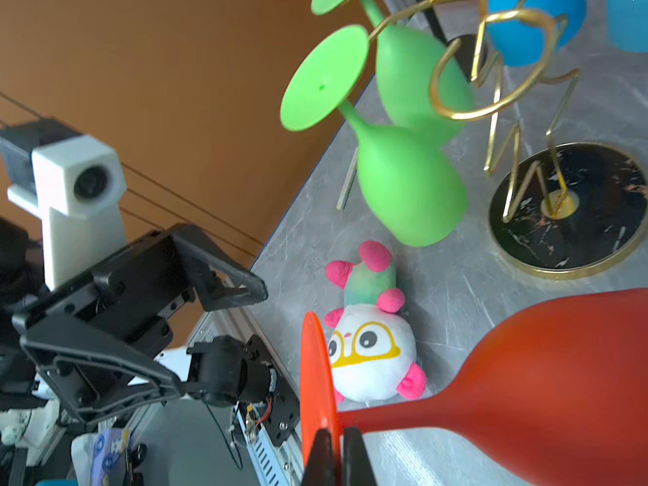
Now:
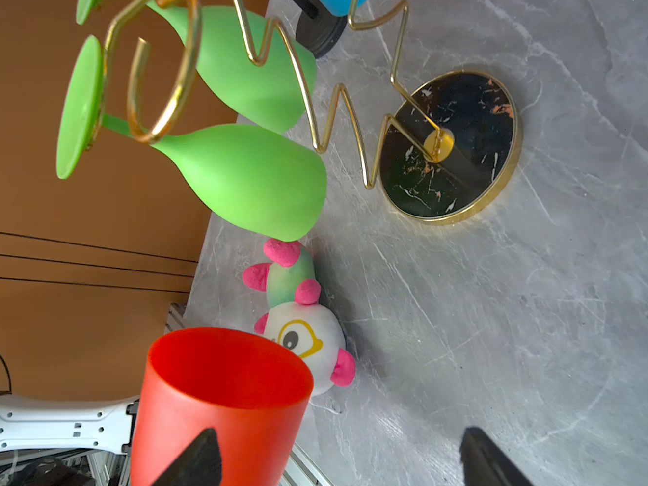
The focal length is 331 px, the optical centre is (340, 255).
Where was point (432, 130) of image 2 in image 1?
[556, 188]
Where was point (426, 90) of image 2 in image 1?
[557, 152]
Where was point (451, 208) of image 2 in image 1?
[562, 265]
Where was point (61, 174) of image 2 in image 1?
[295, 129]
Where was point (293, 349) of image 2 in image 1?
[369, 348]
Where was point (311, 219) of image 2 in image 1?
[442, 234]
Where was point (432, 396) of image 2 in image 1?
hidden
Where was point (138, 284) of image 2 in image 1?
hidden
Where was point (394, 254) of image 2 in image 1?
[484, 292]
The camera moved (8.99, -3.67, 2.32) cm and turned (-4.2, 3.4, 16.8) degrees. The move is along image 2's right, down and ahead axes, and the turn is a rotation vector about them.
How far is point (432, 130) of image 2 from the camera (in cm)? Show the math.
Same point in image 1: (556, 188)
Lens distortion: small, but non-square pixels can throw off triangulation
Estimated depth ~ 36.3 cm
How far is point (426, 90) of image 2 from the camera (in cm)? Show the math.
Same point in image 1: (557, 152)
Lens distortion: small, but non-square pixels can throw off triangulation
Estimated depth ~ 37.7 cm
